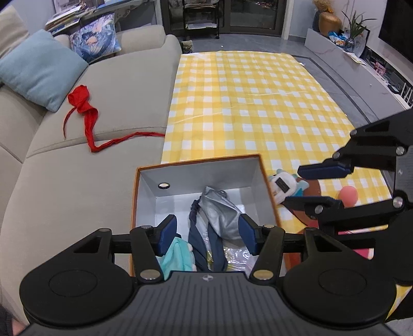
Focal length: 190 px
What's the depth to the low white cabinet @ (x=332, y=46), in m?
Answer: It's roughly 1.512 metres from the lens.
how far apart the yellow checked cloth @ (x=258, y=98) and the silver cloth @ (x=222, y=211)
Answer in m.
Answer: Roughly 0.438 metres.
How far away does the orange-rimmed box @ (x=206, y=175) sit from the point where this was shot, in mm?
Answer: Depth: 363 millimetres.
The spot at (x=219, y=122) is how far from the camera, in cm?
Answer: The camera is 53.3 centimetres from the spot at (x=219, y=122).
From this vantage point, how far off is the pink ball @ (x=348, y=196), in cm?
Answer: 36.5 centimetres.
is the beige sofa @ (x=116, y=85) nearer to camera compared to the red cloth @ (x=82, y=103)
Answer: nope
